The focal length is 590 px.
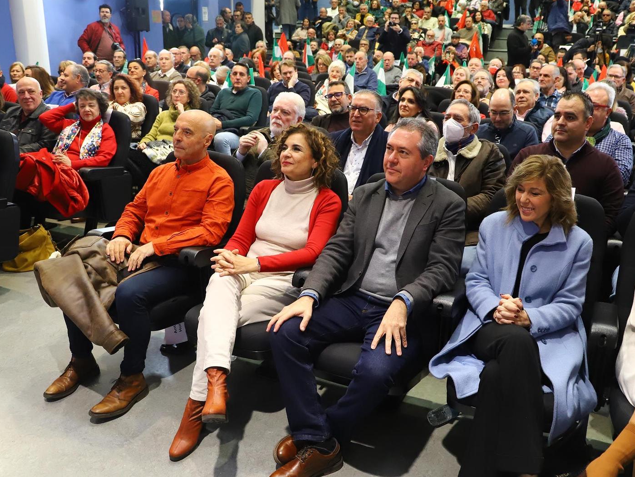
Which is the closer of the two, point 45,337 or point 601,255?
point 601,255

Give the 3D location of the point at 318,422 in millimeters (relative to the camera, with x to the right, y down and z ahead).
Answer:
(6, 623, 2037)

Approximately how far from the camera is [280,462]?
208 centimetres

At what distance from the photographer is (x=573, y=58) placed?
7820mm

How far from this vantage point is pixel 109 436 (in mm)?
2305

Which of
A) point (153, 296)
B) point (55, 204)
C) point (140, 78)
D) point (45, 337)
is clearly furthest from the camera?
point (140, 78)

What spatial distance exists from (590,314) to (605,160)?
3.03 feet

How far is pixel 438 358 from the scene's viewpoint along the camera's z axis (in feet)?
6.73

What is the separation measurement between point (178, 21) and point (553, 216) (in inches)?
446

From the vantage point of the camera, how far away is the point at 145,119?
182 inches

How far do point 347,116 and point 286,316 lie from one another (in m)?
2.32

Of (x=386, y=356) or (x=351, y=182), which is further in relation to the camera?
(x=351, y=182)

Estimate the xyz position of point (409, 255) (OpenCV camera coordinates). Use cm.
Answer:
(35, 6, 224)

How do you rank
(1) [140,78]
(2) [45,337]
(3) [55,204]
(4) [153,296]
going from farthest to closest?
1. (1) [140,78]
2. (3) [55,204]
3. (2) [45,337]
4. (4) [153,296]

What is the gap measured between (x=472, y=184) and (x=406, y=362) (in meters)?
1.26

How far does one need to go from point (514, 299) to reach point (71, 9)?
10492 millimetres

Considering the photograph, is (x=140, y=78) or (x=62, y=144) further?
(x=140, y=78)

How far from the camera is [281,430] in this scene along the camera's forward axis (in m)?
2.33

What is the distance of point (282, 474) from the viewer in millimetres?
1999

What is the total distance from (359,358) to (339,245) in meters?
0.51

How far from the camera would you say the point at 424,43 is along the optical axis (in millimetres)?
10470

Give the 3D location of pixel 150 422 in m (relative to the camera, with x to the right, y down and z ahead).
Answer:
(-0.66, 0.72, 2.38)

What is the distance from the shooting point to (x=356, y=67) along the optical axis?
737 centimetres
